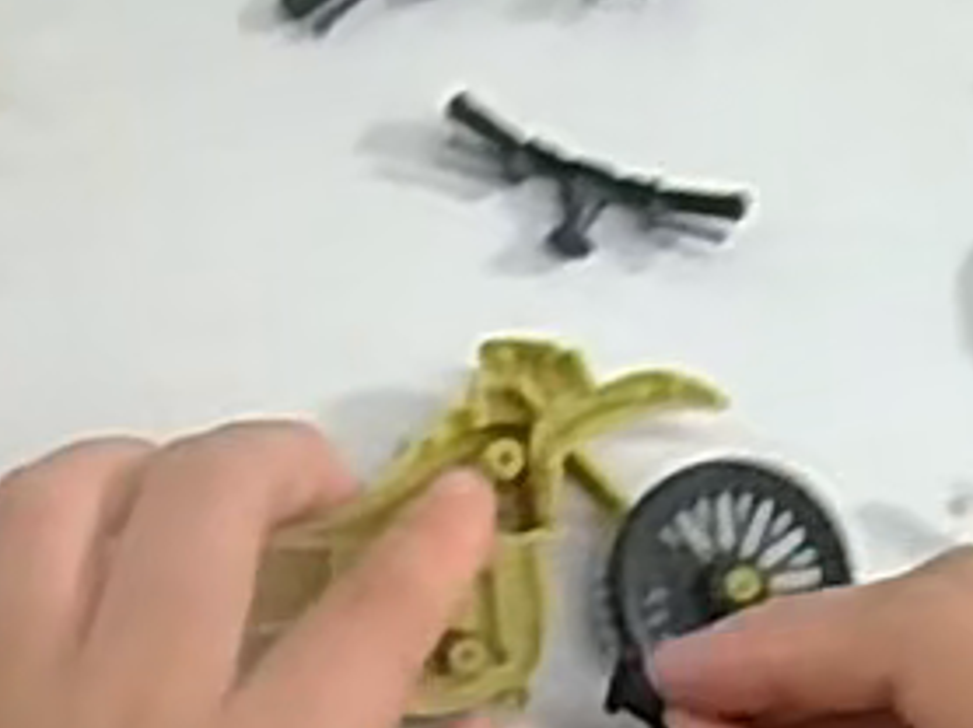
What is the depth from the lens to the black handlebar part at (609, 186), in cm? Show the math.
Edges: (443, 113), (744, 221)
Actual span parallel to the image plane ~ 5.0 cm
Span in the image = sqrt((744 - 443)**2 + (221 - 113)**2) = 320 px
Focal length ~ 2150 px
Distance = focal length * actual span / span in the image = 2150 * 5.0 / 320 = 33.6 cm
